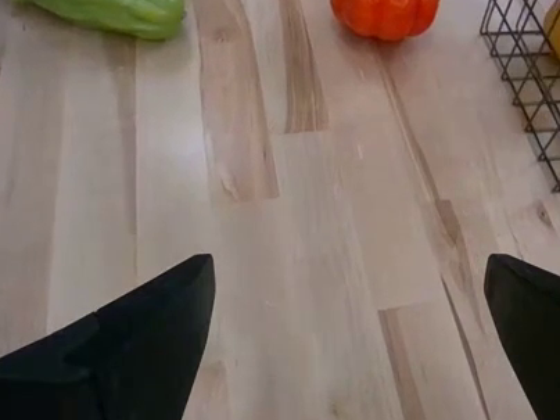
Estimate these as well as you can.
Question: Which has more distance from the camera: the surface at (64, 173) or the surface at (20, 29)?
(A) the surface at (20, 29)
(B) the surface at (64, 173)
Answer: A

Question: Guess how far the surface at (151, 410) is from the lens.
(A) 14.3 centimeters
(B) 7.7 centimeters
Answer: B

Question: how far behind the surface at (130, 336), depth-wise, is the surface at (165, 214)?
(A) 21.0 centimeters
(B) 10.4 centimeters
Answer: A

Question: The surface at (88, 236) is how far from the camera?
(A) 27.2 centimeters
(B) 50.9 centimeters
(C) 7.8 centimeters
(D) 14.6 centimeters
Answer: A

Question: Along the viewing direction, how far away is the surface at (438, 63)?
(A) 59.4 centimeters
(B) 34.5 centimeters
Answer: B

